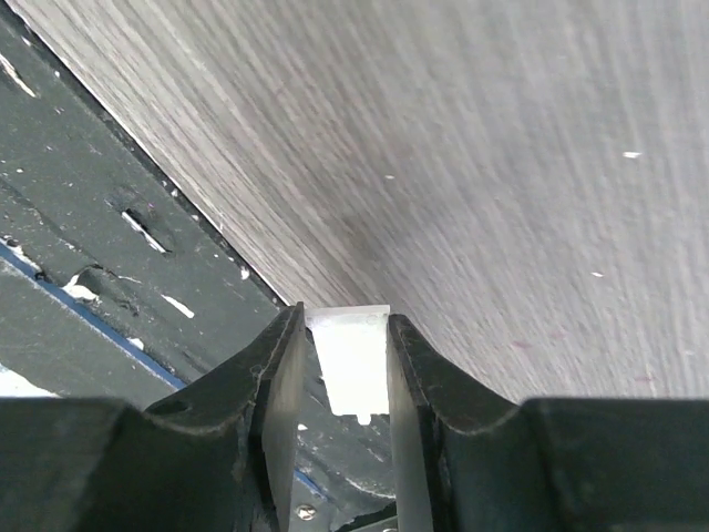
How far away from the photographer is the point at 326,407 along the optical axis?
0.724ft

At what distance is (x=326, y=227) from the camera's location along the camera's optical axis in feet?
0.529

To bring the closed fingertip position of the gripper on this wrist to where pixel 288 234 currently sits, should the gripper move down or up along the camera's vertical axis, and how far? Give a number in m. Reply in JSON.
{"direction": "up", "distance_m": 0.028}

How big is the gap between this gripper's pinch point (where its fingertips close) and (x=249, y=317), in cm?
5.0

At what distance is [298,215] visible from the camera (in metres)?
0.158

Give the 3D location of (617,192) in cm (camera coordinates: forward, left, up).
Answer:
(16.1, -8.9, 2.5)

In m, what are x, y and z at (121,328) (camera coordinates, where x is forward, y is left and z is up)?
(0.180, 0.088, -0.024)

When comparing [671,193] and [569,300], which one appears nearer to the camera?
[671,193]

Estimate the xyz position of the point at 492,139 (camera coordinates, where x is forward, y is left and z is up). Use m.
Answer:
(0.146, -0.042, 0.039)

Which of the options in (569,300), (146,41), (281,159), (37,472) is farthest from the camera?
(569,300)

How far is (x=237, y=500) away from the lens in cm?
6.1

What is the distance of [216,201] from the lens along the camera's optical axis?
0.500 ft

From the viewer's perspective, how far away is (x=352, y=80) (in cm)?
13.3

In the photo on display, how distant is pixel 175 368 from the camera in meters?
0.197

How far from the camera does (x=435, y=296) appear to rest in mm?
183

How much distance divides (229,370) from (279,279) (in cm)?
8.2

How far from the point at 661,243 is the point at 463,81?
10.2 centimetres

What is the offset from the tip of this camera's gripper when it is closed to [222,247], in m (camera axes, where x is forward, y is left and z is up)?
(0.014, 0.042, 0.024)

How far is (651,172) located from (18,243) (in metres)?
0.209

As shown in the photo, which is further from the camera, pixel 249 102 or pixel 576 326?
pixel 576 326

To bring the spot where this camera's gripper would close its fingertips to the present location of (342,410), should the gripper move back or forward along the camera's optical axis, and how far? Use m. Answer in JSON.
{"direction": "forward", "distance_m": 0.036}

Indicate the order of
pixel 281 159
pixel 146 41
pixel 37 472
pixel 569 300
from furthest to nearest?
pixel 569 300
pixel 281 159
pixel 146 41
pixel 37 472

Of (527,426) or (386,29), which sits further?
(386,29)

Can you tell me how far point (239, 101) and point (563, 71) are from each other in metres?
0.092

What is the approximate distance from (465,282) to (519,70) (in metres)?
0.077

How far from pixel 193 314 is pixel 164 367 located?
0.033 meters

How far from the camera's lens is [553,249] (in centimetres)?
17.4
